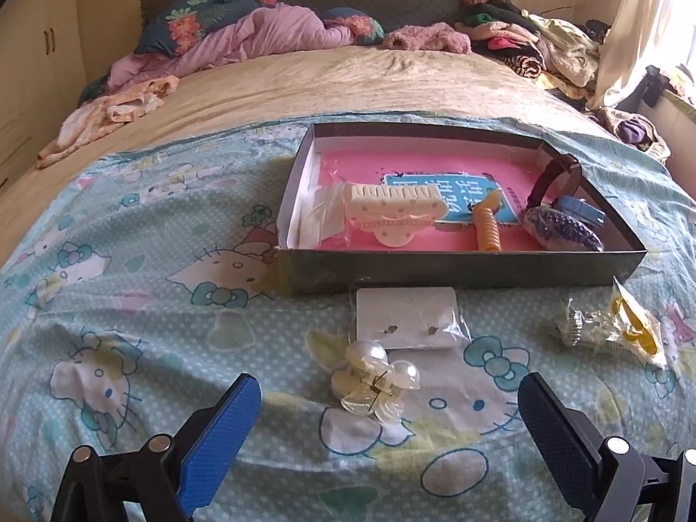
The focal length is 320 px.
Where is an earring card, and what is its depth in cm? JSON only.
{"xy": [408, 317], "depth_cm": 19.4}
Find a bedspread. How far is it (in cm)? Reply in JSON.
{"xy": [180, 323], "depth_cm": 17.9}
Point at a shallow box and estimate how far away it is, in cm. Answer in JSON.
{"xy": [454, 270], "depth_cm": 20.1}
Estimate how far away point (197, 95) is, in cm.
63.5
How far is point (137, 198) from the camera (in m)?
0.278
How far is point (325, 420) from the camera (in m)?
0.150
